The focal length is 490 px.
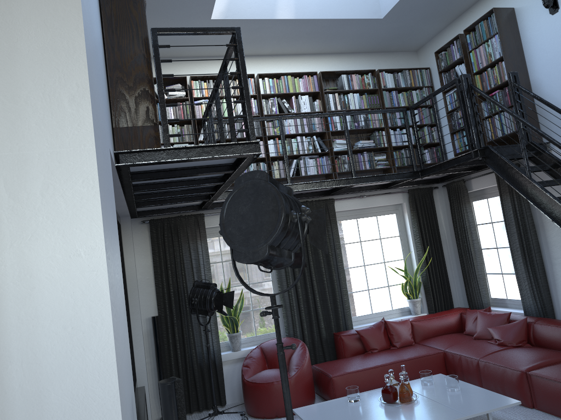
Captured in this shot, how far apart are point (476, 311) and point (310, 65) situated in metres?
4.03

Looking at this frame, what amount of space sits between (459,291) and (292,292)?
258cm

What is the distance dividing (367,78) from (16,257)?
6.11 m

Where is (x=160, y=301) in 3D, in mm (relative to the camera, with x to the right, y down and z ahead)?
(-1455, 1352, 5902)

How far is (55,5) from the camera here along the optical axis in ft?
5.46

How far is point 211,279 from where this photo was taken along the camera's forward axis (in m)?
6.13

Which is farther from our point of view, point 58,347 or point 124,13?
point 124,13

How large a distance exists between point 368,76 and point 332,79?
1.68 feet

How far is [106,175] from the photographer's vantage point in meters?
2.06

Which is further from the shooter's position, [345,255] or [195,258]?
[345,255]

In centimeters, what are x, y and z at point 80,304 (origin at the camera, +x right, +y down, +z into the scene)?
(-63, 36, 153)

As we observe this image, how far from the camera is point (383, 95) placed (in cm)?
697

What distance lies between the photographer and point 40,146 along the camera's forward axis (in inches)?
62.2

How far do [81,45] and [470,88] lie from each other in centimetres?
449

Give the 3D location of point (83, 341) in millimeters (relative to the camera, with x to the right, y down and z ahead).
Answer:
(-617, 473, 1520)

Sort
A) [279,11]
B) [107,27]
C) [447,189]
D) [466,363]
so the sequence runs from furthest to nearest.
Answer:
[447,189] → [279,11] → [466,363] → [107,27]

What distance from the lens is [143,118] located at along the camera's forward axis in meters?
3.20

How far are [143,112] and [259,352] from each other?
3.71 m

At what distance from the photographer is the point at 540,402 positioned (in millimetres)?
4361

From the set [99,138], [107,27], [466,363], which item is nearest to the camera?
[99,138]

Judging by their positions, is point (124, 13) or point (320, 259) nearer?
point (124, 13)

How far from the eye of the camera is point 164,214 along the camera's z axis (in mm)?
6084

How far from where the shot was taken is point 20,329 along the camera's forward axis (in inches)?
58.2
